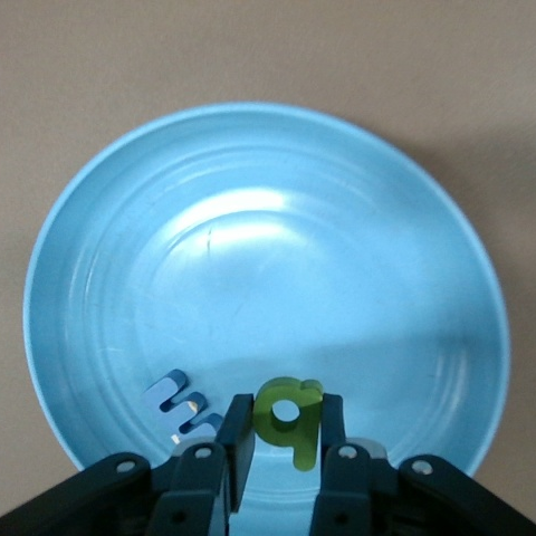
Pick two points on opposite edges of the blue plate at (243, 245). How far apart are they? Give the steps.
Real span ≈ 18.8 cm
Edges: (27, 283), (499, 290)
Span in the image = sqrt((499 - 27)^2 + (290 - 283)^2) = 472 px
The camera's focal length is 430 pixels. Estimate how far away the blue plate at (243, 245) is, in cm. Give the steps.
Depth = focal length * real span / span in the image = 430 * 18.8 / 472 = 17.1 cm
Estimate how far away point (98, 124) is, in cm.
19.0
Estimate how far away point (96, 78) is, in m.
0.186
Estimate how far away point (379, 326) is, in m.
0.187
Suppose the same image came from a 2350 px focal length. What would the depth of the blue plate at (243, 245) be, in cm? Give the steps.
Depth = focal length * real span / span in the image = 2350 * 18.8 / 472 = 93.6 cm
